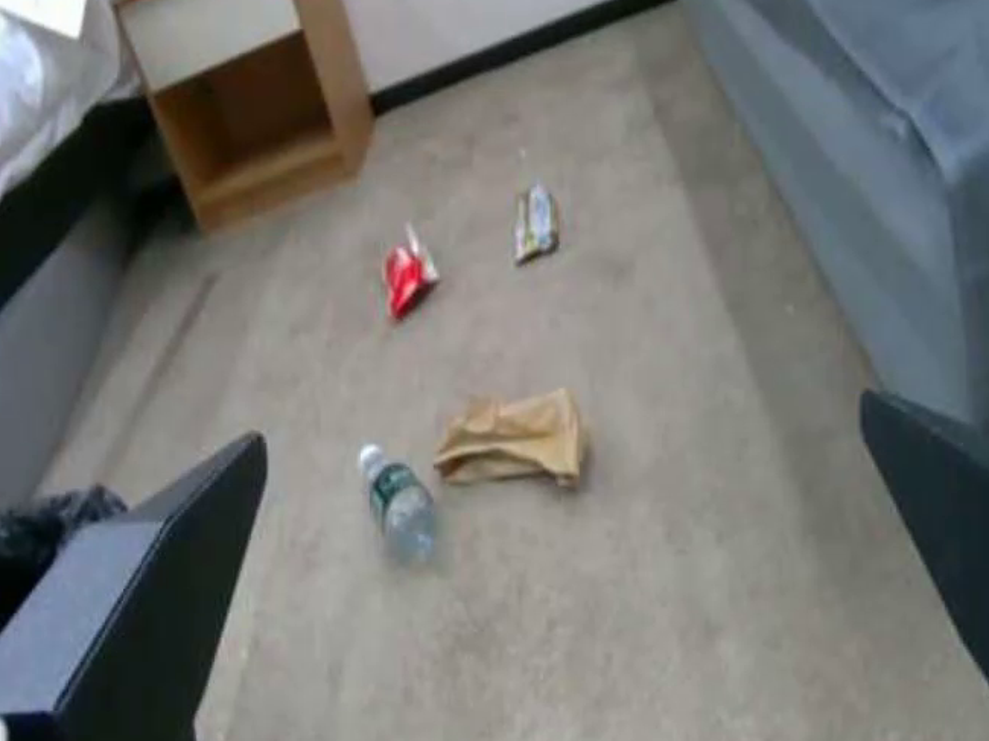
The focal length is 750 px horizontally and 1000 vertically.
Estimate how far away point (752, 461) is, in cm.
77.7
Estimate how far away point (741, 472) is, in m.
0.771
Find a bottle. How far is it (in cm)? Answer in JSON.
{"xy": [397, 507], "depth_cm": 80.5}
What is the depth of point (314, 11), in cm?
169.5
